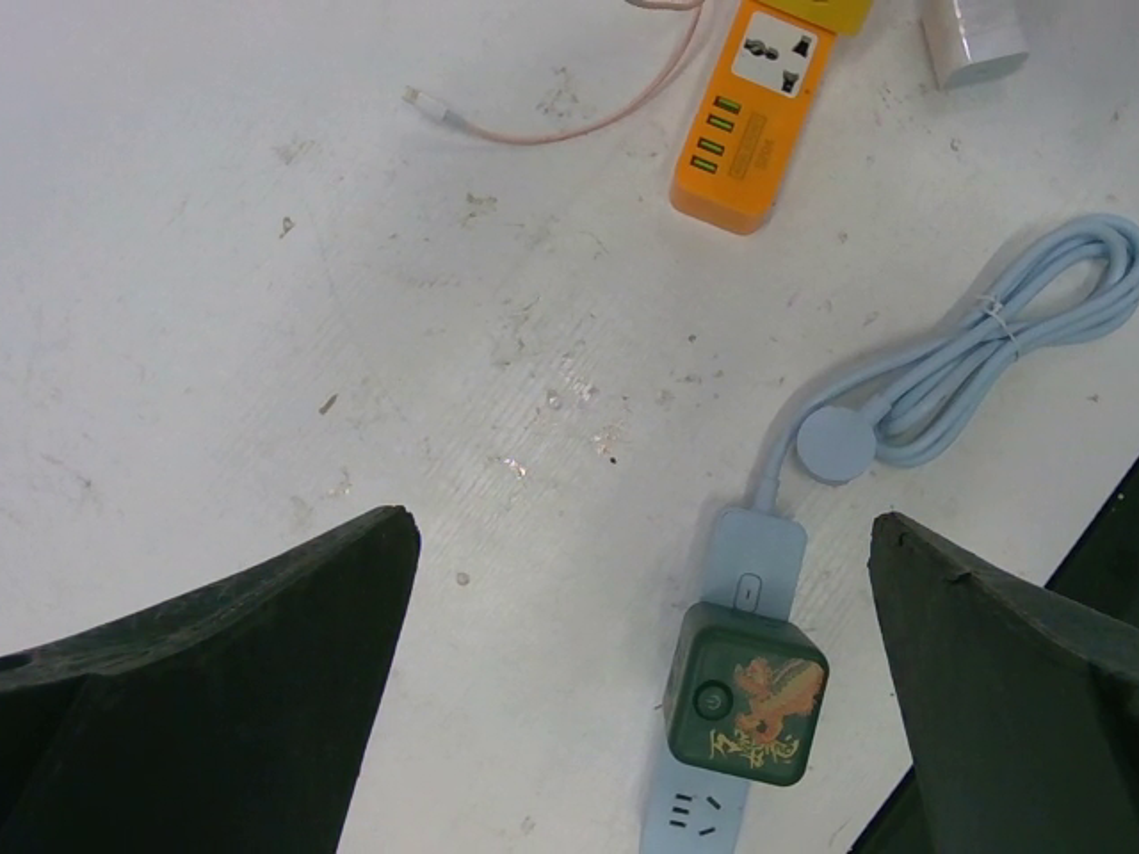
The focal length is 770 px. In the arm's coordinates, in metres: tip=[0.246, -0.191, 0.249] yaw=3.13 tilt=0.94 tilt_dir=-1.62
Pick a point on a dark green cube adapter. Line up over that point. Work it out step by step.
Dark green cube adapter: pixel (746, 684)
Going straight down, the gripper lands at: (636, 493)
Offset right in the image: about 0.044 m
Offset up in the image: about -0.072 m
Image right, in the arm's axes = (cos(yaw), sin(yaw)) = (cos(3.13), sin(3.13)) = (-1.000, 0.012)
Image up, in the arm's axes = (-sin(yaw), cos(yaw)) = (-0.012, -1.000)
Move = offset right * image right + offset up * image up = 0.044 * (-1.000, 0.012) + (-0.072) * (-0.012, -1.000) = (-0.043, 0.073) m
Target = tip + move = (0.246, -0.191) + (-0.043, 0.073) = (0.203, -0.118) m
Distance to move = sqrt((-0.043)^2 + 0.073^2) = 0.085 m
Lined up to begin with (within 0.02 m)? 0.085 >= 0.02, so no
